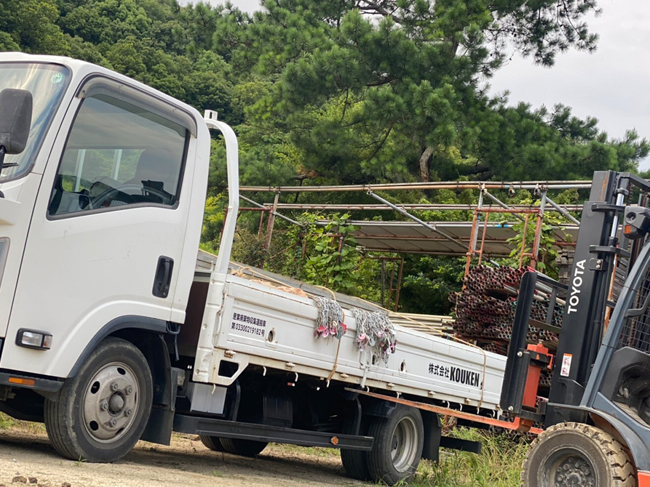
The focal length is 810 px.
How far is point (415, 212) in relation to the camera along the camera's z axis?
2113 cm

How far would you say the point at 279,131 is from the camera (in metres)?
25.6

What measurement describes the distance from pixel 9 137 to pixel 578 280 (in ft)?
14.3

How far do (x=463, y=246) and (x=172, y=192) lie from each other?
46.6 feet

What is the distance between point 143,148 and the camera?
6109mm

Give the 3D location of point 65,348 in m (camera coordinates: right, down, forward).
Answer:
(-1.73, 0.70, 5.40)

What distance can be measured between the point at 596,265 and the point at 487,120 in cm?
1396

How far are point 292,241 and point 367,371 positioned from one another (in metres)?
13.6

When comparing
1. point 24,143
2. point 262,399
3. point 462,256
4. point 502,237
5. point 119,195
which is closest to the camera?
point 24,143

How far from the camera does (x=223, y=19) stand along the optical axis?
22787 millimetres

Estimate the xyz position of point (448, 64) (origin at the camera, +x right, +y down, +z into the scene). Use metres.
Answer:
(3.03, -4.40, 19.95)

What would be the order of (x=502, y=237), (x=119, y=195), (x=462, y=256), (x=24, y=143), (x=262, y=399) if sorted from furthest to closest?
(x=462, y=256), (x=502, y=237), (x=262, y=399), (x=119, y=195), (x=24, y=143)

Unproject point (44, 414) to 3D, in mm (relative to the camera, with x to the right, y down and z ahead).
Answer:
(-1940, 1187, 5603)

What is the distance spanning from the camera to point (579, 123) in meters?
21.4

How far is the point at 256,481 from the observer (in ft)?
22.8

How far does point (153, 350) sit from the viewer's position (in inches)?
247

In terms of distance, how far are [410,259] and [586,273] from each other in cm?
1968

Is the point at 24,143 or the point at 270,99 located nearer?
the point at 24,143

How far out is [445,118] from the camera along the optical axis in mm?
18713

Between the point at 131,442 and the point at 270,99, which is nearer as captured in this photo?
the point at 131,442

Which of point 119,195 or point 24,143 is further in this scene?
point 119,195

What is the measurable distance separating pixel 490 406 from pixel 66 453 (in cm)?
531

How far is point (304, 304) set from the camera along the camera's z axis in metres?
6.91
